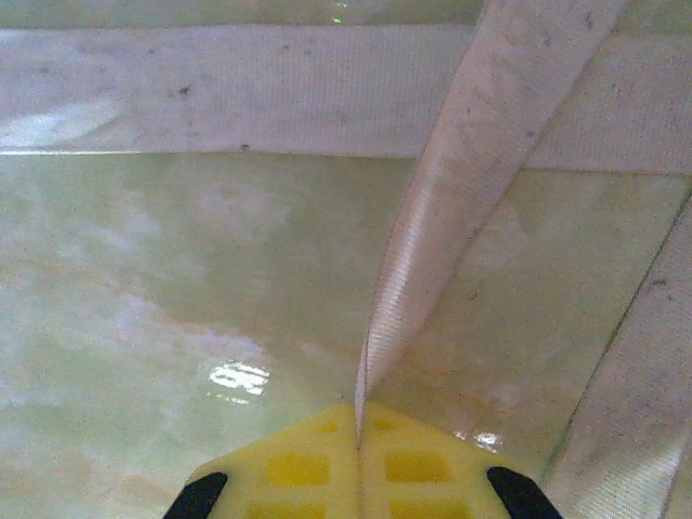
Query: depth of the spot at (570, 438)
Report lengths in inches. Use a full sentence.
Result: The depth of the spot at (570, 438) is 3.6 inches.
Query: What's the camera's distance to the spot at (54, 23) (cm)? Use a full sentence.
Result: Seen from the camera, the spot at (54, 23) lies at a depth of 8.5 centimetres.
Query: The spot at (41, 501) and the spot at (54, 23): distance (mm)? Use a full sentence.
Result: The 3D distance between the spot at (41, 501) and the spot at (54, 23) comes to 112 millimetres.
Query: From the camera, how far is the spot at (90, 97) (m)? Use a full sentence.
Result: The depth of the spot at (90, 97) is 0.087 metres.
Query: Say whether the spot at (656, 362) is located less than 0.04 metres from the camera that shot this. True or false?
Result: false
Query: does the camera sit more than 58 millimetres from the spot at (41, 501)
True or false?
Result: true
